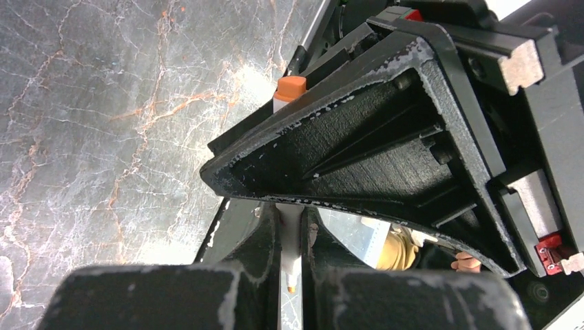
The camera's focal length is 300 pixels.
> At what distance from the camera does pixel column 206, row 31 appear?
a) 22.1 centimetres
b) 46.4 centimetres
a
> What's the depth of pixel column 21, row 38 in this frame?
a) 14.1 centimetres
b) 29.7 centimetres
a
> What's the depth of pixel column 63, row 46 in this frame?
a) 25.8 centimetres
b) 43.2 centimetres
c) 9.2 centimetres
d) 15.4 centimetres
d
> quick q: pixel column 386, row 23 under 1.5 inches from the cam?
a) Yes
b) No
b
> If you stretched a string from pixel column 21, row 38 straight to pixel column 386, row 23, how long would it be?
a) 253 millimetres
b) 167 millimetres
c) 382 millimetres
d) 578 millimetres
b
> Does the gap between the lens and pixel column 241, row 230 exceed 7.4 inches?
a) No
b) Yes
b
